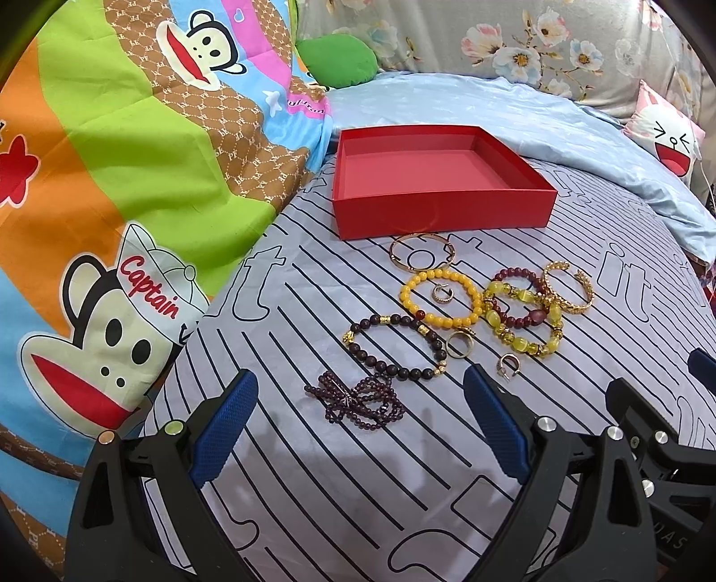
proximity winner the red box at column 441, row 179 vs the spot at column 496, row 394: The spot at column 496, row 394
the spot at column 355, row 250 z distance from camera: 0.266 m
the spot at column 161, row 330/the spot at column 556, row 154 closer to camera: The spot at column 161, row 330
